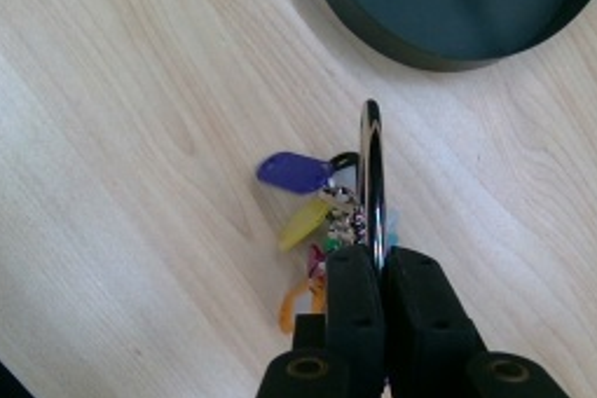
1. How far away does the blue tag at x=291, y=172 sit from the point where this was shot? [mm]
It's about 252 mm away.
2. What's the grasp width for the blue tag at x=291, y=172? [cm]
Something like 1.8 cm.
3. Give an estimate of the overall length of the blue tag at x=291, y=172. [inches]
Probably 1.3 in.
